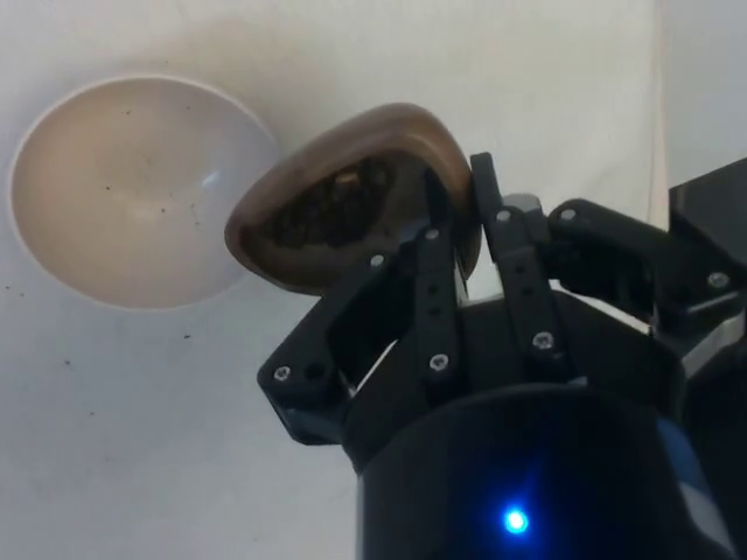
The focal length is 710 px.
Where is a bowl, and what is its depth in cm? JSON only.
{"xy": [128, 187], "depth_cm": 36.1}
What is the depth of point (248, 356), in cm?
44.5
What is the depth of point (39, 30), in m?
0.314
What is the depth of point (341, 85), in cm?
36.1
